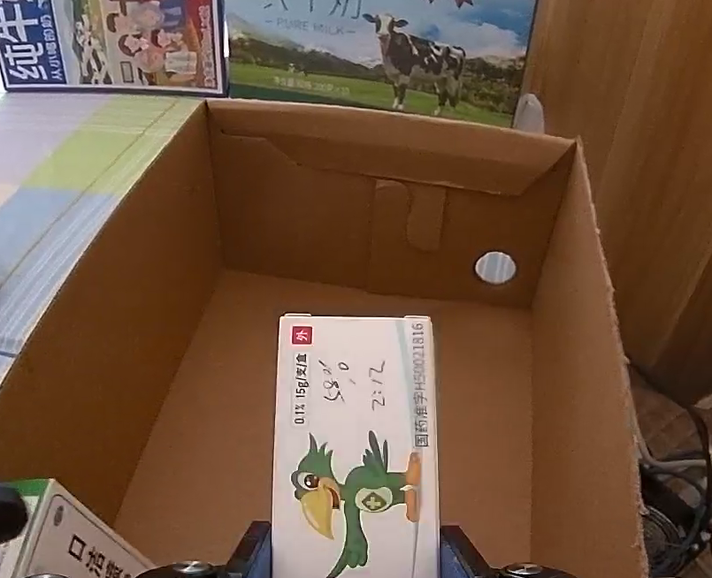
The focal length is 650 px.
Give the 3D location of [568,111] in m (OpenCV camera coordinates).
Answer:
(0.223, -0.193, 0.668)

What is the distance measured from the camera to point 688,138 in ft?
2.14

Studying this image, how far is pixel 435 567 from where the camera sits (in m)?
0.12

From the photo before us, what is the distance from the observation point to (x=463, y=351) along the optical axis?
1.285 feet

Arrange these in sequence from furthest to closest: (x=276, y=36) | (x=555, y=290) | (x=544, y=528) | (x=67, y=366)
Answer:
(x=276, y=36) > (x=555, y=290) > (x=544, y=528) > (x=67, y=366)

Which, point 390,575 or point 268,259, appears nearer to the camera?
point 390,575

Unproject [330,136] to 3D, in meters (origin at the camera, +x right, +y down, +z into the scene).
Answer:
(-0.014, -0.083, 0.356)

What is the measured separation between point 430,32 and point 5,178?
38.0 centimetres

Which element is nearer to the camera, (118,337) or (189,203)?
(118,337)

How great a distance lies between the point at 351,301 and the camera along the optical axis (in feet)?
1.37

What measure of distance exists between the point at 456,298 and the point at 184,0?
0.37 meters

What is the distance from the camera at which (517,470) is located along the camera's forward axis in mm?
331

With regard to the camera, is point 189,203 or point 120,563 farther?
point 189,203

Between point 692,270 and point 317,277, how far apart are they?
1.840ft

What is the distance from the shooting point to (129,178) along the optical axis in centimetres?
52.2

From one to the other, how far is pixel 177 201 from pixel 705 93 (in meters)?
0.56

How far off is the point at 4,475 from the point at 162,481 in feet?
0.40

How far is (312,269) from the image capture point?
42.2 cm

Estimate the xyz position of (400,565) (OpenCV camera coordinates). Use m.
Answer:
(0.008, 0.052, 0.118)

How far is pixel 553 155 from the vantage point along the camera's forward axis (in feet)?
1.11

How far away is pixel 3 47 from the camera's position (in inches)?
23.95

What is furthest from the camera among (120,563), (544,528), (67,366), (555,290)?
(555,290)

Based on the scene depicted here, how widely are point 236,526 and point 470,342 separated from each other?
0.18 meters
